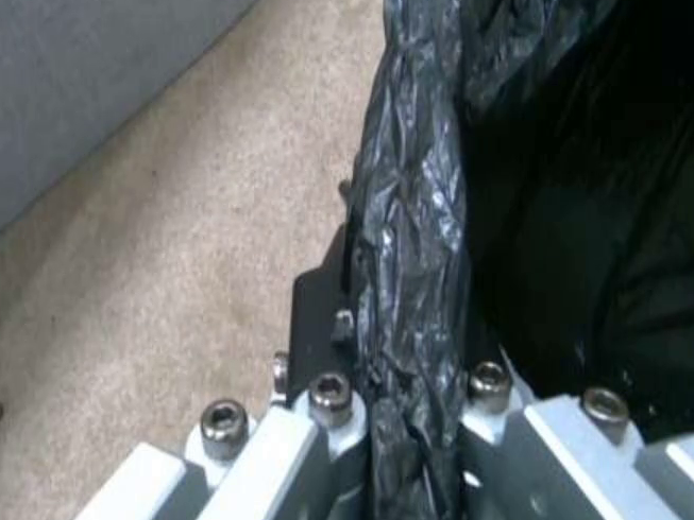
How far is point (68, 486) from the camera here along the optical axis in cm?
38.3

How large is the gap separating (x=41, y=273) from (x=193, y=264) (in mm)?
149

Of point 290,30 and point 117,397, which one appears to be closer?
point 117,397

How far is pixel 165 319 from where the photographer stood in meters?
0.443

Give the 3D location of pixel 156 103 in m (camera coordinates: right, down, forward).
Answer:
(-0.207, -0.128, 0.551)

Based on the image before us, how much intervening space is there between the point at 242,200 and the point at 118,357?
156 mm

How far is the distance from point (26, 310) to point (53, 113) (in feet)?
0.460

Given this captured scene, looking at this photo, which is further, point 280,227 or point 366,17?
point 366,17

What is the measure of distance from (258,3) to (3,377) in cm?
40.7

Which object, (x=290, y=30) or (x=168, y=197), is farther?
(x=290, y=30)

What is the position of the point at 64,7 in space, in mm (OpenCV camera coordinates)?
(-237, -159, 416)

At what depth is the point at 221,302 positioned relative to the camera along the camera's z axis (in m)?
0.449

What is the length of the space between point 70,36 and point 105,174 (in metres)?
0.113

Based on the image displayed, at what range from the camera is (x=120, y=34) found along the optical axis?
474 mm

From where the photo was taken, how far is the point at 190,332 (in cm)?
43.8

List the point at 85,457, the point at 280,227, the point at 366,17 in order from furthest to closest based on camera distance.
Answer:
the point at 366,17 > the point at 280,227 > the point at 85,457

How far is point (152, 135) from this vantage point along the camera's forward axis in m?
0.532

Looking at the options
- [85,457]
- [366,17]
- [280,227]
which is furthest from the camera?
[366,17]

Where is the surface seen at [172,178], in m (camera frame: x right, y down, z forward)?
(-0.174, -0.061, 0.507)

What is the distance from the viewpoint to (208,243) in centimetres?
47.4

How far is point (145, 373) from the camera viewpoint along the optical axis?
42.2 centimetres

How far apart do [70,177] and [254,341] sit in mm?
249

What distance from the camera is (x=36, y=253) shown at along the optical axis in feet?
1.562
